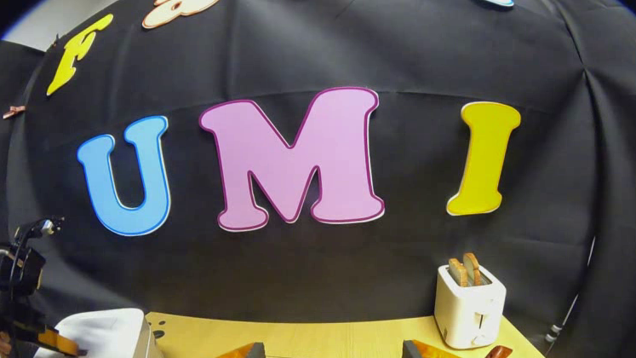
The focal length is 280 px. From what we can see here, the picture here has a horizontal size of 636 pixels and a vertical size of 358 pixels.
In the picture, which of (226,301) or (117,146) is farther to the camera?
(226,301)

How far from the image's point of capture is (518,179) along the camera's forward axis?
540 mm

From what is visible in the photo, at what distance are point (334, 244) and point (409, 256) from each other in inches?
7.20

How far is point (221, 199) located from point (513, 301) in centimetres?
81.6

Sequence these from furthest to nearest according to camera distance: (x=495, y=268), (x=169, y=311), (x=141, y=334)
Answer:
(x=169, y=311) > (x=495, y=268) > (x=141, y=334)

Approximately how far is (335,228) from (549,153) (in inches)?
23.54

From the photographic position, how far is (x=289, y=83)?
1.739ft

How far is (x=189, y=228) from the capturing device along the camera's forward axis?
0.573 m

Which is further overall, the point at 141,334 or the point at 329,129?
the point at 329,129

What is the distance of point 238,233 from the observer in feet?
1.882

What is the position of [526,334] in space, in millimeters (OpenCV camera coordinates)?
(633, 481, 504)

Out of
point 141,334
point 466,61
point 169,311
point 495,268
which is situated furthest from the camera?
point 169,311

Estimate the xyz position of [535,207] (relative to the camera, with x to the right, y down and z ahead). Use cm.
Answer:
(55.1, 4.9, 53.0)

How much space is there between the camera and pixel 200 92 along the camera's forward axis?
20.93 inches

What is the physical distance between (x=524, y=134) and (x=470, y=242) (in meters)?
0.340

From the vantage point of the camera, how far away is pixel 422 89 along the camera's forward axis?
523 millimetres

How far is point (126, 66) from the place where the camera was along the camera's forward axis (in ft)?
1.601

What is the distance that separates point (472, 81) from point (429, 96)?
0.128 metres

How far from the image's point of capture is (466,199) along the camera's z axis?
21.94 inches

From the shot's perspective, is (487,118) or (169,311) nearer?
(487,118)

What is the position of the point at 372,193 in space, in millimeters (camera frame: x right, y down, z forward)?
(111, 33, 548)

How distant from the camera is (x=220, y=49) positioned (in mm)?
528

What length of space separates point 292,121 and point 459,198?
40.4 cm
